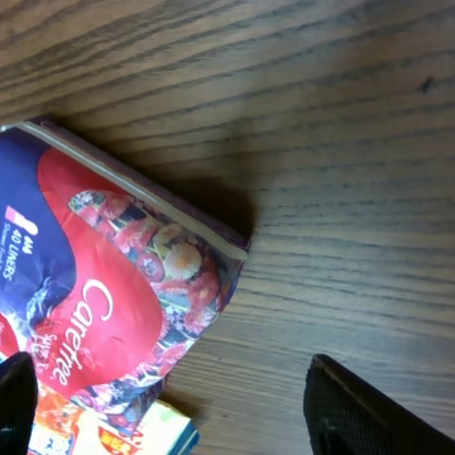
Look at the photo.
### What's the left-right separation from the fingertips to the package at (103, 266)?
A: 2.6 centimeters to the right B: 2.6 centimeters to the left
B

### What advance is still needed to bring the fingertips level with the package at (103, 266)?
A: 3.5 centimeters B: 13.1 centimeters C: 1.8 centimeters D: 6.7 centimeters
D

